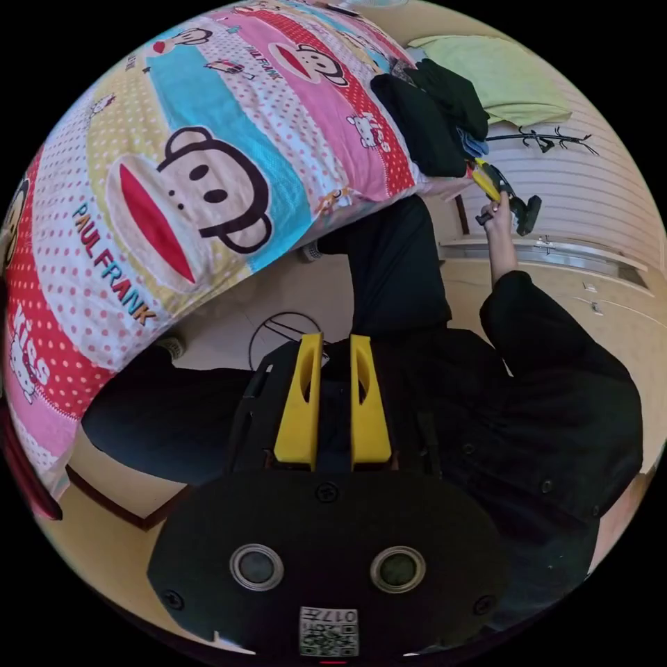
How much distance lies between the point at column 415, row 308 and the point at column 395, row 296, point to point (m)? Answer in JSON. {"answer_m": 0.055}
How much distance lies between the point at column 383, row 219 and the point at column 434, row 262, point to point (m)? Answer in JSON. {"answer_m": 0.170}
How much distance lies between the point at column 435, row 267 and the point at column 370, row 236, point to point (m)? Answer in JSON. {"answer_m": 0.181}
Compute the depth of the point at column 434, row 262 in camera coordinates. Answer in m. Answer in JSON. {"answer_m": 0.437}
Guess how far the point at column 395, row 296 is from the lens. Answer in m. Answer in JSON. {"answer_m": 0.437}
What distance is the point at column 435, row 267 from the camera at (m)? Answer in JSON. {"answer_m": 0.438}
camera to the point at column 370, row 236 distance pls
Answer in m. Answer in JSON. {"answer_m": 0.451}
